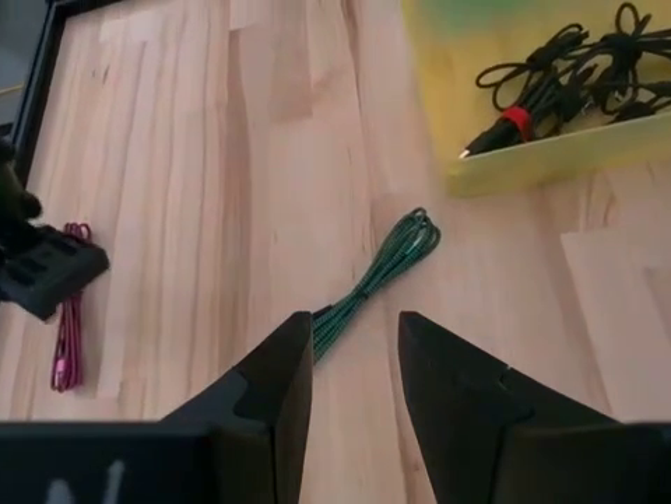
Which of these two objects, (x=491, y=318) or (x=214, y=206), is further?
(x=214, y=206)

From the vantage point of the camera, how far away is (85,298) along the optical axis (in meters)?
0.424

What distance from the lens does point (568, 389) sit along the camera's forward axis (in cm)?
30.9

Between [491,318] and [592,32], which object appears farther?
[592,32]

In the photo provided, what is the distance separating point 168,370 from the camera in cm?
37.7

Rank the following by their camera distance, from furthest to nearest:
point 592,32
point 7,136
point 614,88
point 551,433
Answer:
point 7,136
point 592,32
point 614,88
point 551,433

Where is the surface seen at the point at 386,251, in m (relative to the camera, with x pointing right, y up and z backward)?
(0.040, 0.000, -0.359)

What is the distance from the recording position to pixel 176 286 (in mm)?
408

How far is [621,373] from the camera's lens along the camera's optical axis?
306mm

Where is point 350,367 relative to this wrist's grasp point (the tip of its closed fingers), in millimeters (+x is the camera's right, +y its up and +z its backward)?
(5, -68, -235)

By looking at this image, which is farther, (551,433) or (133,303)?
(133,303)

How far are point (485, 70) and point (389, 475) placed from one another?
1.150 feet

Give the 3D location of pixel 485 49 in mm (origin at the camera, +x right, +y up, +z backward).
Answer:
(141, 190, -431)

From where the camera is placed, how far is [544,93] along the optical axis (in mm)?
370

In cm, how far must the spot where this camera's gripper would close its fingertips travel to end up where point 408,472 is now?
24.2

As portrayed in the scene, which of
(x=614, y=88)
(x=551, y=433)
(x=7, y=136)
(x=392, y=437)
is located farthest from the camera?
(x=7, y=136)

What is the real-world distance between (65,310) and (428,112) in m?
0.383

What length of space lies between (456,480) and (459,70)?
422 mm

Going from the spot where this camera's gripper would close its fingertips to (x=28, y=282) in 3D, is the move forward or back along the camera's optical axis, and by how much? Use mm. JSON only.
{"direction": "forward", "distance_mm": 151}

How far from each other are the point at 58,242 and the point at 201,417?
28.0 centimetres

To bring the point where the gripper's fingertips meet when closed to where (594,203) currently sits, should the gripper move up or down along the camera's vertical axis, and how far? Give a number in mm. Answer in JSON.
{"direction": "up", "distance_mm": 57}

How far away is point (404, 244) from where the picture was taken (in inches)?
14.11

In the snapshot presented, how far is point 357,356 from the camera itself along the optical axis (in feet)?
1.139

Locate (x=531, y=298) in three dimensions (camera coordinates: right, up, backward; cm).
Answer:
(14.4, -3.4, -33.7)

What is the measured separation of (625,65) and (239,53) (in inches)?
14.84

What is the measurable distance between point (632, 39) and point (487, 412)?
0.420 m

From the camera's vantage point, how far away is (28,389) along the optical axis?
0.400 metres
